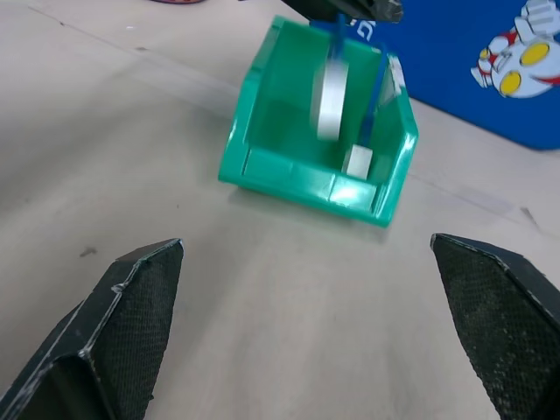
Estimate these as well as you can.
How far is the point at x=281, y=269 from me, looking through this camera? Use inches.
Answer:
Roughly 8.5 in from the viewpoint.
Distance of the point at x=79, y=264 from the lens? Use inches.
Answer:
Roughly 7.4 in.
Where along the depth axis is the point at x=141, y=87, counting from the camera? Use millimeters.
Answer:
Estimated at 314 mm.
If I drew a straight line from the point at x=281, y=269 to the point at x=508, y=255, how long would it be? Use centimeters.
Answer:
approx 15.1 cm
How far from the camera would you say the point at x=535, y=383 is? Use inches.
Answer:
I'd say 2.4 in.
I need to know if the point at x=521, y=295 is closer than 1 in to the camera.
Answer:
no
